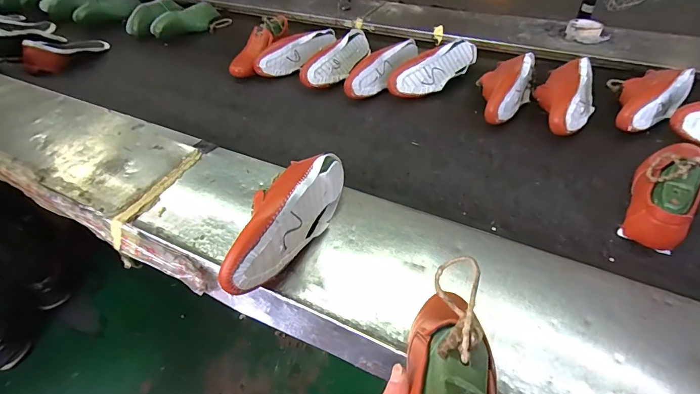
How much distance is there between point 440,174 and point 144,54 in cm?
109.3

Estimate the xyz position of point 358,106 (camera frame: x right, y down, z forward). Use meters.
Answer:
(0.021, -0.218, 0.899)

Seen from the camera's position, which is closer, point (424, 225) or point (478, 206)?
point (424, 225)

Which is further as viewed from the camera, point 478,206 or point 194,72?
point 194,72

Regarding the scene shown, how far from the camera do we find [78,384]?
1.08 m

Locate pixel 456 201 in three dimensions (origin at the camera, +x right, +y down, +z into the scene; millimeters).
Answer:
(188, 8, 654)

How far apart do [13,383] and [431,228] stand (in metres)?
1.34

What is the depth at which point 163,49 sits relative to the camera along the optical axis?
1.23 meters

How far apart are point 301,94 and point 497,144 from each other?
493mm

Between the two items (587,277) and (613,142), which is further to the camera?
(613,142)

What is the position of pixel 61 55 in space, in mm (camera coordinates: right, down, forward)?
(-860, -422, 1112)

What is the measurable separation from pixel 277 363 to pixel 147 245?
0.70 metres

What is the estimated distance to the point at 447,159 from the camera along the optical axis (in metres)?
0.74

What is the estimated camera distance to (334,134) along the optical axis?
81.3 cm

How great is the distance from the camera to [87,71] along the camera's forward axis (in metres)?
1.21

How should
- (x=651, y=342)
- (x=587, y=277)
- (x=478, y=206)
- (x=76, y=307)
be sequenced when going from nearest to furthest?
(x=651, y=342) < (x=587, y=277) < (x=478, y=206) < (x=76, y=307)

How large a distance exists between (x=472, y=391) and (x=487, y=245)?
11.53 inches

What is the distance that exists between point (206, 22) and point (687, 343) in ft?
4.89

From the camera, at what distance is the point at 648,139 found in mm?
744

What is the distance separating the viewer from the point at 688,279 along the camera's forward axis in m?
0.53

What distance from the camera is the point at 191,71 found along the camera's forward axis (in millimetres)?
1099

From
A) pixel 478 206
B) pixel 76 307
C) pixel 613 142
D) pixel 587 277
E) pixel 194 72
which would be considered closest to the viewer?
pixel 587 277

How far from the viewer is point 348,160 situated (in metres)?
0.75
